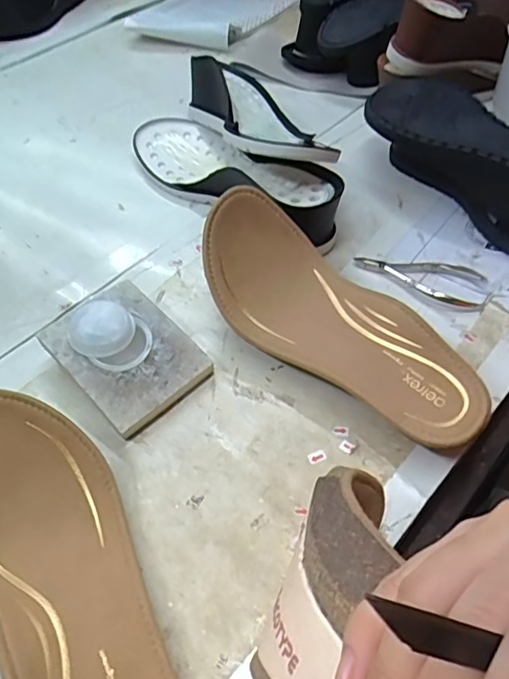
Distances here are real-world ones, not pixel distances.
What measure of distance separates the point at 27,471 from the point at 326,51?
1.732 ft

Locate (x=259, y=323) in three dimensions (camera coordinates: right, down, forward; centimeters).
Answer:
(0.3, -1.1, 37.9)

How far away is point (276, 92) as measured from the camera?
0.625 m

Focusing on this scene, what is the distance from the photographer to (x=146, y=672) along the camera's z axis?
0.258 m

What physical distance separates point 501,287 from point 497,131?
0.126 m

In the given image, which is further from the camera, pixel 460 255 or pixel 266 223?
pixel 460 255

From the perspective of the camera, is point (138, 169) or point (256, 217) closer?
point (256, 217)

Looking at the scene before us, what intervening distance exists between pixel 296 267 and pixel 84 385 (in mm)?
172

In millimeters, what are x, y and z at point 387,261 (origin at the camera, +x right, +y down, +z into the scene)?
(111, -65, 450)

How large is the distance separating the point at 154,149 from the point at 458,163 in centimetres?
29.0

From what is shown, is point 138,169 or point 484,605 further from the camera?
point 138,169

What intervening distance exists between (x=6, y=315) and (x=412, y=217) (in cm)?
35.7

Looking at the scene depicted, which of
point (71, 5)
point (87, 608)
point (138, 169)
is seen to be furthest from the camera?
point (71, 5)

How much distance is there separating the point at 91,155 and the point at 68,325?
26.8cm

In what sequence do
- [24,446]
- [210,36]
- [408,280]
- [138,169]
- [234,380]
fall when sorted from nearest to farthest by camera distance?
[24,446]
[234,380]
[408,280]
[138,169]
[210,36]

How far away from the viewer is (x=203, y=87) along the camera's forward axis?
52.3 centimetres

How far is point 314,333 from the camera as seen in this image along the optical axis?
37.2cm

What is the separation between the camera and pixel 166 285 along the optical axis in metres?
0.444

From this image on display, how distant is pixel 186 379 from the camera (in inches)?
14.44

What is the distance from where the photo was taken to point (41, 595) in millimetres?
281

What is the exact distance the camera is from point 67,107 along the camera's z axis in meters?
0.624

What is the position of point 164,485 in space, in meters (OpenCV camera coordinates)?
(-0.055, 0.090, 0.333)

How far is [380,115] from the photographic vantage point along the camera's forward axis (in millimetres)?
474
